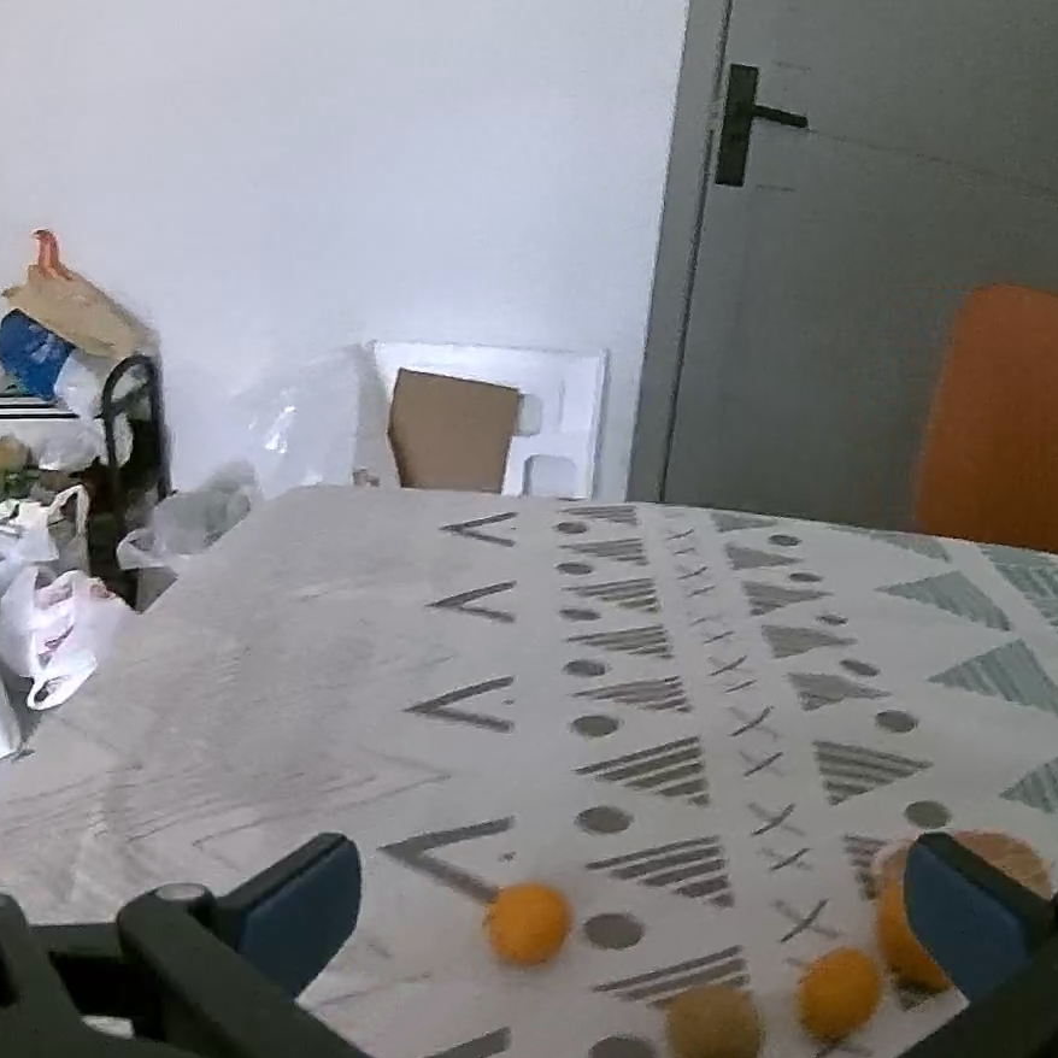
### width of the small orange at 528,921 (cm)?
roughly 2.6 cm

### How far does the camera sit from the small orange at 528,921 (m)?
roughly 0.251 m

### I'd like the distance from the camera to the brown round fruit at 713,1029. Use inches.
roughly 8.8 in

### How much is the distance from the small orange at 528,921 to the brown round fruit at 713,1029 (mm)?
roughly 63 mm

